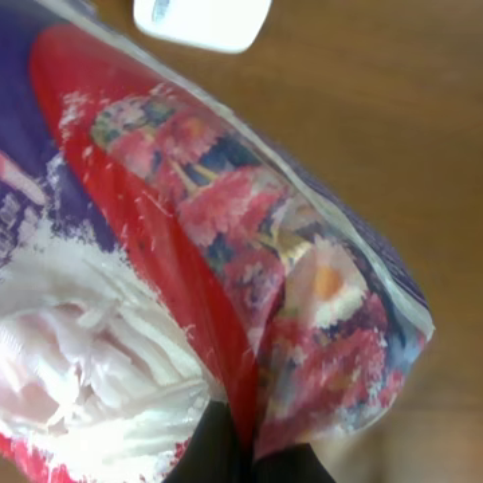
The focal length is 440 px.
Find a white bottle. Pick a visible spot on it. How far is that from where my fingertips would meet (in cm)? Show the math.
Where the fingertips would meet: pixel (250, 396), depth ≈ 9.5 cm
White bottle: pixel (208, 24), depth ≈ 31.6 cm
Ahead = object depth − fingertip depth = 31.6 − 9.5 = 22.1 cm
Right of the fingertips ≈ -3.3 cm
Down from the fingertips ≈ -19.3 cm
Straight-line distance = √(ahead² + right² + down²) = √(22.1² + (-3.3)² + (-19.3)²) = 29.5 cm
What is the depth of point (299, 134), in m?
0.373
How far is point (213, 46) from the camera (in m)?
0.342
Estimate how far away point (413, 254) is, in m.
0.405
